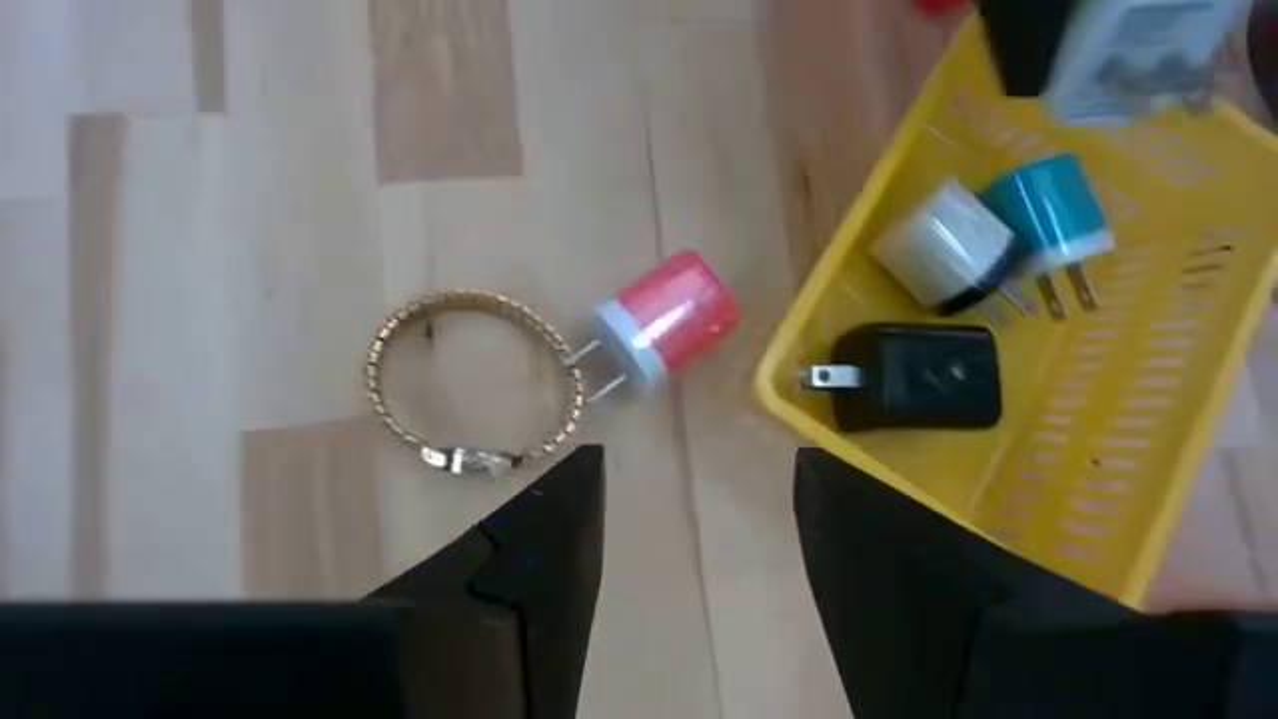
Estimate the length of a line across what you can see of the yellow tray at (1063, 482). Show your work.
True size ~ 11.5 cm
Opposite edges: (852, 208), (1230, 378)
Size in the image = sqrt((1230 - 852)**2 + (378 - 208)**2) = 414 px
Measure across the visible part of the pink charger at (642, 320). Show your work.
True size ~ 2.8 cm
Opposite edges: (622, 291), (677, 372)
Size in the image = sqrt((677 - 622)**2 + (372 - 291)**2) = 98 px
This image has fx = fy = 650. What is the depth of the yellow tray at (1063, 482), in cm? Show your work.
Depth = focal length * true size / size in the image = 650 * 11.5 / 414 = 18.1 cm
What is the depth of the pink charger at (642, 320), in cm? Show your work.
Depth = focal length * true size / size in the image = 650 * 2.8 / 98 = 18.6 cm
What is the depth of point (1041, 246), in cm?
20.5
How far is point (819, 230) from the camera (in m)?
0.226
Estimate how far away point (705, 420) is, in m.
0.210
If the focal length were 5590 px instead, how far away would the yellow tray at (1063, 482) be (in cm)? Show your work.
Depth = focal length * true size / size in the image = 5590 * 11.5 / 414 = 155.3 cm
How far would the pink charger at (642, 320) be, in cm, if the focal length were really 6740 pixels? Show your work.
Depth = focal length * true size / size in the image = 6740 * 2.8 / 98 = 192.6 cm
